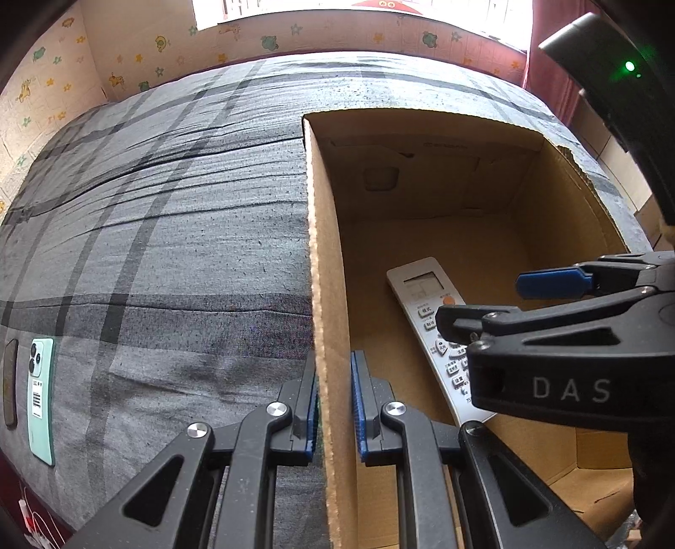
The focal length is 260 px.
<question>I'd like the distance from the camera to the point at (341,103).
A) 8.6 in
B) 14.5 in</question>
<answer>B</answer>
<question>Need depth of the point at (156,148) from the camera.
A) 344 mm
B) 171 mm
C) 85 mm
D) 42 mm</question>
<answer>A</answer>
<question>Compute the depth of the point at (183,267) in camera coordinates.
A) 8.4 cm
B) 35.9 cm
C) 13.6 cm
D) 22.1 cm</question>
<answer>D</answer>
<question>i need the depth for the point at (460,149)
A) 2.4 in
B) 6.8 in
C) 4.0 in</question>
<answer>B</answer>
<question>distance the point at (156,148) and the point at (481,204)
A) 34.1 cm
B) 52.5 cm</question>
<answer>B</answer>
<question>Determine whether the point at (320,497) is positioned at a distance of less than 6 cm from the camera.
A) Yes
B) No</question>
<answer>B</answer>
